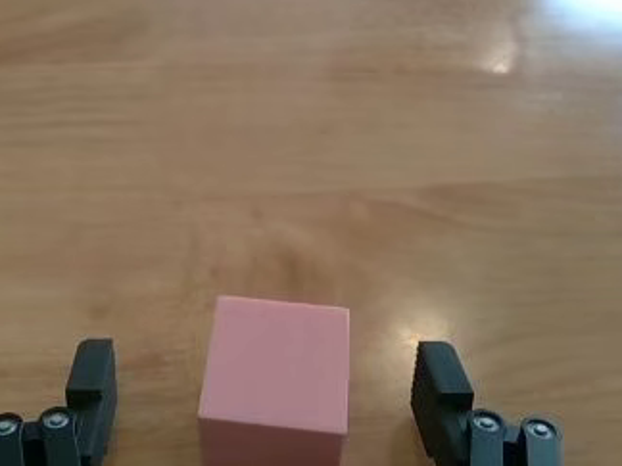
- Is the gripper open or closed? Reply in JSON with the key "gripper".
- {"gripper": "open"}
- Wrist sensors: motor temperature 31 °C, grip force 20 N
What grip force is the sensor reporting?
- The reported grip force is 20 N.
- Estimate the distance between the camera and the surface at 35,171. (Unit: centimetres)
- Roughly 23.5 centimeters.
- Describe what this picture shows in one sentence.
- A pink block sits on a shiny wooden surface between the two dark fingers of a gripper.
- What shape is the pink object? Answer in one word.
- Cube
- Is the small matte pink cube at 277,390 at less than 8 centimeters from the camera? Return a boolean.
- False
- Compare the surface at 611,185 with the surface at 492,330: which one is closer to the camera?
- The surface at 492,330.
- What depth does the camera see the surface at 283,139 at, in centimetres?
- Roughly 25.4 centimeters.
